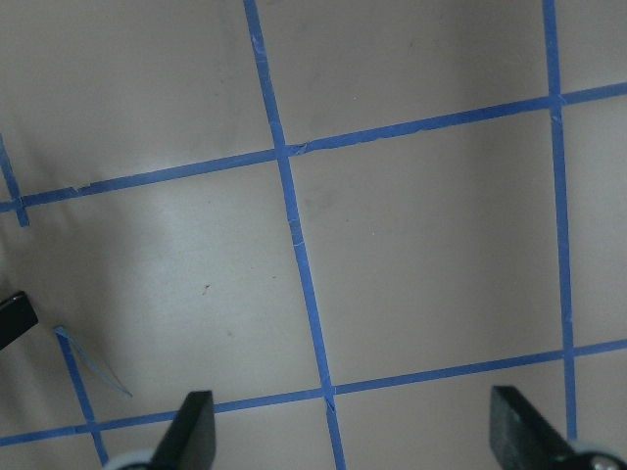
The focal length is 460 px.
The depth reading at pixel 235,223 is 41.8 cm.
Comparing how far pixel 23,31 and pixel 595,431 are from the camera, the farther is pixel 595,431.
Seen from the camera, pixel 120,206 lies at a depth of 41.5 cm.
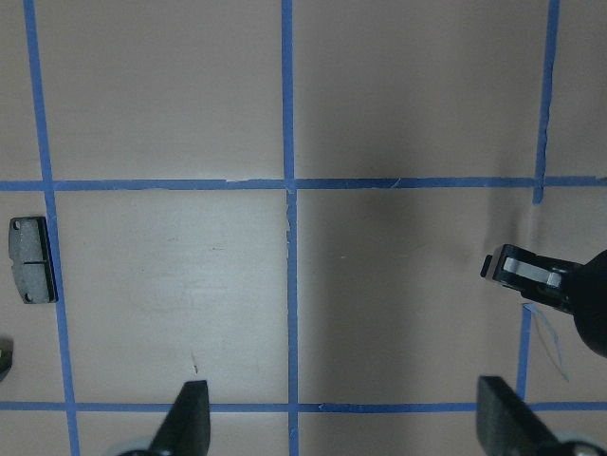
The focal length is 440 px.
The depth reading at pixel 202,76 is 41.5 cm.
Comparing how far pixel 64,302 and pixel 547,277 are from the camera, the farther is pixel 64,302.
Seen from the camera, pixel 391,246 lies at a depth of 44.0 cm.
